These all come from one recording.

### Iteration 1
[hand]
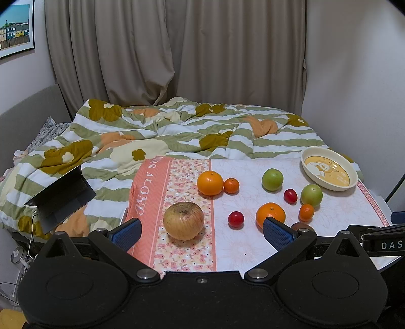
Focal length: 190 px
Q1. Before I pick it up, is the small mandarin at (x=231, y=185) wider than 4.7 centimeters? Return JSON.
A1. {"estimate": false}

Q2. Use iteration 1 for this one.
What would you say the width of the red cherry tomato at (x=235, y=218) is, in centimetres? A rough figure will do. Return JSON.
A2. {"estimate_cm": 3}

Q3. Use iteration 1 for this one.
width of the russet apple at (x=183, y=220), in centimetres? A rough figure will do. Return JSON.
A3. {"estimate_cm": 7}


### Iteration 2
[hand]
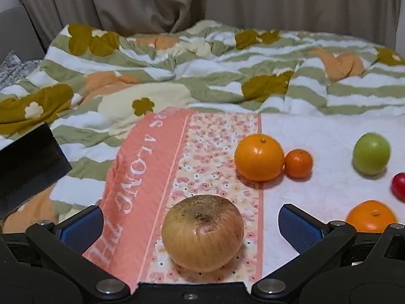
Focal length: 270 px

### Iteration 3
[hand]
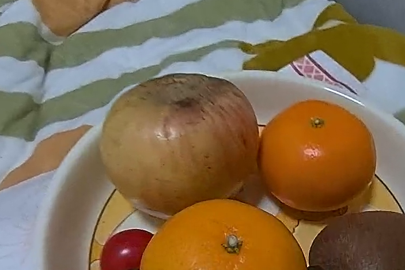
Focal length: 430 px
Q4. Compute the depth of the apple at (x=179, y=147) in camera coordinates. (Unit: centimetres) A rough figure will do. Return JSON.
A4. {"estimate_cm": 17}

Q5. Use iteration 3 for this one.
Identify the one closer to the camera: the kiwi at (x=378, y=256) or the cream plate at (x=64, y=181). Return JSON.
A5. {"estimate": "kiwi"}

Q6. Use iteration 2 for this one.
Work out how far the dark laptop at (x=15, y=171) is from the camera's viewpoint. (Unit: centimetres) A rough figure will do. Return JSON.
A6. {"estimate_cm": 69}

